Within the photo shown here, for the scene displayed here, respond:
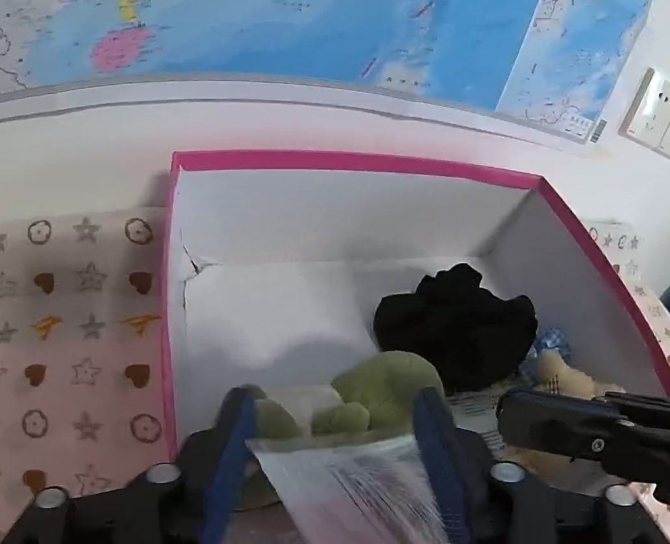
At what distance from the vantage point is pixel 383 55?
232mm

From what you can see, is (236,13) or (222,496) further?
(236,13)

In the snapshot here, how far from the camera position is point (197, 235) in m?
0.263

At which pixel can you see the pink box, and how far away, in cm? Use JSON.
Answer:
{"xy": [353, 161], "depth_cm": 25.1}

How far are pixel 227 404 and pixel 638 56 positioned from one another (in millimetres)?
429

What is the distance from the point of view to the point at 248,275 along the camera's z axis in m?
0.292

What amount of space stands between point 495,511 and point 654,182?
541 mm

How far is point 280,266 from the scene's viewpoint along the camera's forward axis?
30.6 centimetres

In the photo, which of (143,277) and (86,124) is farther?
(143,277)

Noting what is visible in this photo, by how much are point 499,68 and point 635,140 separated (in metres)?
0.227

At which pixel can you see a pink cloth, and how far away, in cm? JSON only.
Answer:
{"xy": [30, 358], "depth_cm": 21.5}

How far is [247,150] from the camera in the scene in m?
0.225

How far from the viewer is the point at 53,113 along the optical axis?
0.635 feet

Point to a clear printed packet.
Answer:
(366, 500)

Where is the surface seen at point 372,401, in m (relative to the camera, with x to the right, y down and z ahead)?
(0.018, 0.062, 0.185)

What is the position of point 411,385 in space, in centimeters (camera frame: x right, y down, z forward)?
(3.9, 5.7, 19.1)

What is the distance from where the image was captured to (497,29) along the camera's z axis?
228 millimetres

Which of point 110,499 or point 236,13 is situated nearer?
point 110,499

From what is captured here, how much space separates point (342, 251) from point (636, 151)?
365 mm

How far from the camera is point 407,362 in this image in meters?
0.202
